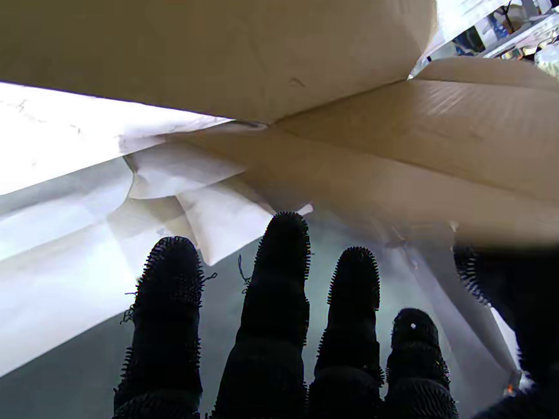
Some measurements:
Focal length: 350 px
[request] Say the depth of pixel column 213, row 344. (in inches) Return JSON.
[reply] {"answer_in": 25.9}
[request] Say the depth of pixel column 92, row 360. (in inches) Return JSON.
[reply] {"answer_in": 21.9}
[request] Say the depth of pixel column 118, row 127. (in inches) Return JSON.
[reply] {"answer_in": 12.3}
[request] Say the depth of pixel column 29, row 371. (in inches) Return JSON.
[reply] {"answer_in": 20.2}
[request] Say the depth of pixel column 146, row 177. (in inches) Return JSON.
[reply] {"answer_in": 25.8}
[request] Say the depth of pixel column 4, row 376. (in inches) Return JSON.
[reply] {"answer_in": 19.5}
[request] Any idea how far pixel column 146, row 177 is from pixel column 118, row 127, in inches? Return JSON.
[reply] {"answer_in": 14.0}
